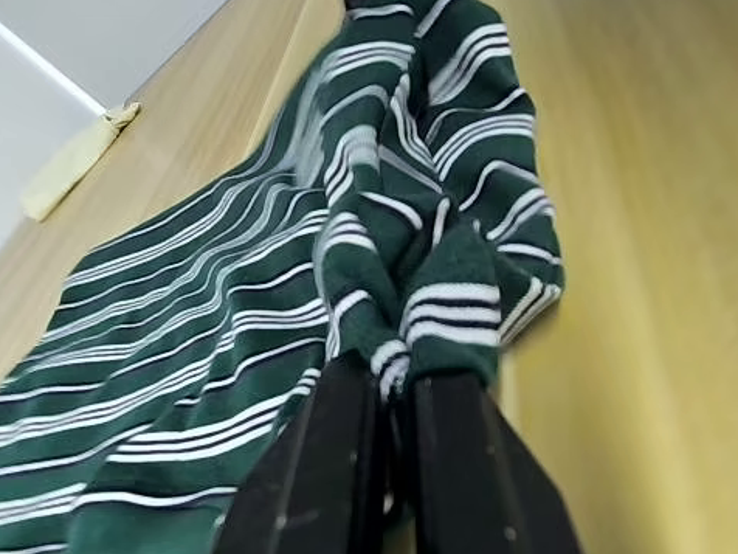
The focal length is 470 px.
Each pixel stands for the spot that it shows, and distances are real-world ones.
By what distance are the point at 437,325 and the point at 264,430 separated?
2.61 inches

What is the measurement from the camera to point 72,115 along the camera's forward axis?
871mm

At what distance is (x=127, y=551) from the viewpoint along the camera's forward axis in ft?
0.415

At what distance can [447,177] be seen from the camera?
143 mm

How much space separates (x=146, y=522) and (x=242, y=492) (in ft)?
0.297

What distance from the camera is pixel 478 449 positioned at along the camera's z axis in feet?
0.200

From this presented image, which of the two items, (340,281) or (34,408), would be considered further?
(34,408)

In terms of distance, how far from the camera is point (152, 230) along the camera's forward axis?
12.44 inches

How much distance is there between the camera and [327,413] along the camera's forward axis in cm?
6.9

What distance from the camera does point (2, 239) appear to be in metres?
0.724

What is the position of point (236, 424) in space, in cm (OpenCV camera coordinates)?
(-3.8, 4.3, 13.6)

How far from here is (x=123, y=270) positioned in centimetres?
30.4

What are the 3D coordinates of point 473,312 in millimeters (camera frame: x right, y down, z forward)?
(21, 7, 92)

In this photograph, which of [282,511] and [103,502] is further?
[103,502]

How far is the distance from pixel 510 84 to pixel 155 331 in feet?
0.613

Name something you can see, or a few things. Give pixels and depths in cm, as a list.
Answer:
- bunched cloth (433, 303): 9.4 cm

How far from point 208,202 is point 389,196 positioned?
0.631 feet

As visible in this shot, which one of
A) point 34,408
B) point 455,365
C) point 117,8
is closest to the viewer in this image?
point 455,365
